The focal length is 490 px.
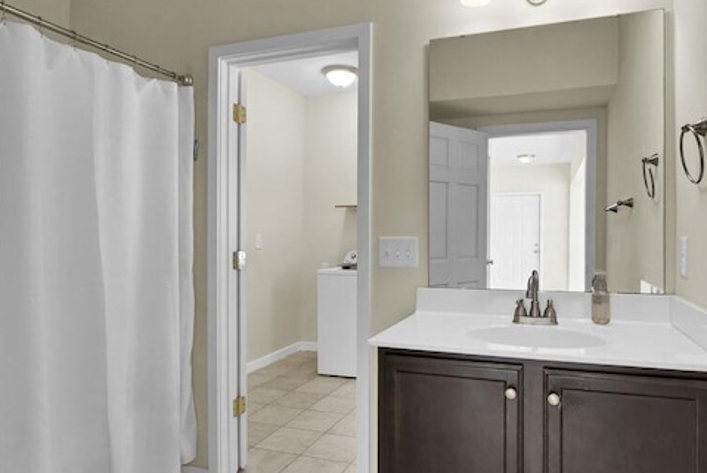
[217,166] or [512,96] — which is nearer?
[512,96]

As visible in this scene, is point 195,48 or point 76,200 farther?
point 195,48

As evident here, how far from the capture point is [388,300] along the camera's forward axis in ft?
6.60

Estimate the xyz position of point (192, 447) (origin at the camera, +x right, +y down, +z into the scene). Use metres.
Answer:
(-0.73, 0.97, 2.32)

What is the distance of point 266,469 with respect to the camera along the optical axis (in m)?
2.46

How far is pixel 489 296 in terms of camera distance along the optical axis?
1855 millimetres

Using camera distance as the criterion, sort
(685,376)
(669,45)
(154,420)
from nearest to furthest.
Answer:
1. (685,376)
2. (669,45)
3. (154,420)

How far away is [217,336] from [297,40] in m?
1.37

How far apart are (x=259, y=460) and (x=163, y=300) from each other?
1.03m

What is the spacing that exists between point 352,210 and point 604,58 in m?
3.24

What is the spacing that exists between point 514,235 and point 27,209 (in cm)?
167

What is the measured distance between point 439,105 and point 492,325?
869mm

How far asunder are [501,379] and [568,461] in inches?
10.2

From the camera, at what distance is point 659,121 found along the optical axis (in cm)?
163

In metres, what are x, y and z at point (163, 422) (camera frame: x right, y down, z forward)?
(-0.80, 0.78, 2.14)

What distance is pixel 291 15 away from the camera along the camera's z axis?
217 centimetres

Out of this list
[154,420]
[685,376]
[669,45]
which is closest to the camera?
[685,376]

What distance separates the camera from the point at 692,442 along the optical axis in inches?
43.5

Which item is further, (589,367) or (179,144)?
(179,144)

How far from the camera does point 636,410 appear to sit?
3.79 ft

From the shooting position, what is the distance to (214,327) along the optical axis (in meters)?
2.31

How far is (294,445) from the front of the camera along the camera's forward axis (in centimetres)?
273

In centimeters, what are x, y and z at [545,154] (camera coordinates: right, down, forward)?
(73, -31, 181)
